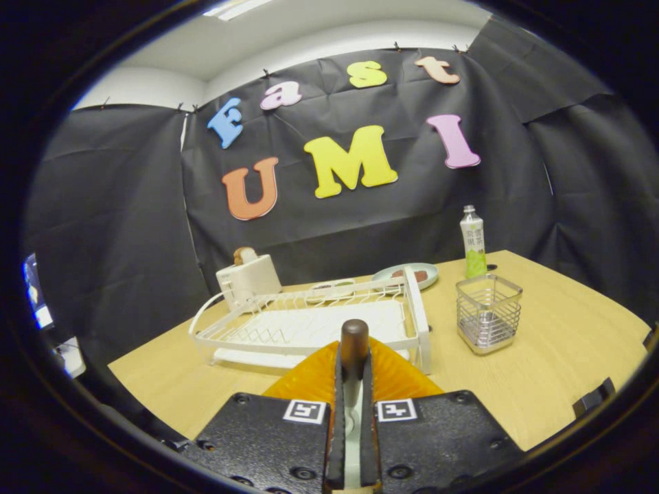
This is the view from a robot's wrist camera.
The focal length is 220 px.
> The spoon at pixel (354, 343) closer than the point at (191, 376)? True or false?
True.
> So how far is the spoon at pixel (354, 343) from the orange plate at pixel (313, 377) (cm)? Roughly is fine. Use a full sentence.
The actual distance between the spoon at pixel (354, 343) and the orange plate at pixel (313, 377) is close to 3 cm.
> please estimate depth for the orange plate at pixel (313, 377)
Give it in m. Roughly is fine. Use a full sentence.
The orange plate at pixel (313, 377) is at a depth of 0.09 m.
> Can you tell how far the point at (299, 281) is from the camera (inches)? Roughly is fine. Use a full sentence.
The distance between the lens and the point at (299, 281) is 38 in.
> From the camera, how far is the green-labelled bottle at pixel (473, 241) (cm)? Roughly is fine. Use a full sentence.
The green-labelled bottle at pixel (473, 241) appears at a camera distance of 47 cm.
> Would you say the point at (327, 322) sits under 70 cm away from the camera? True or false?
True.
